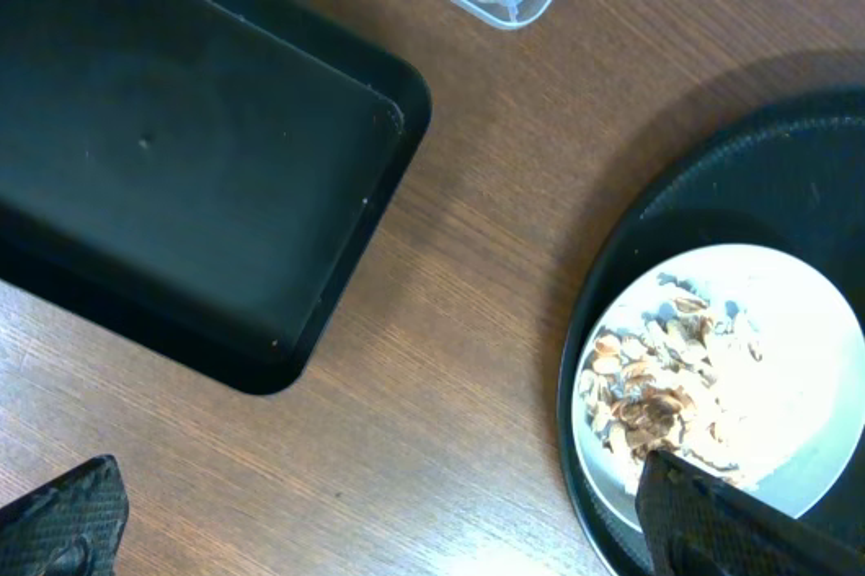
Q: For a grab at the centre of this view, which way should the robot correct to get the black tray seen at [789, 185], left or right?
A: right
Q: Which side of the frame, right or left, holds the black tray seen at [789, 185]?
A: right
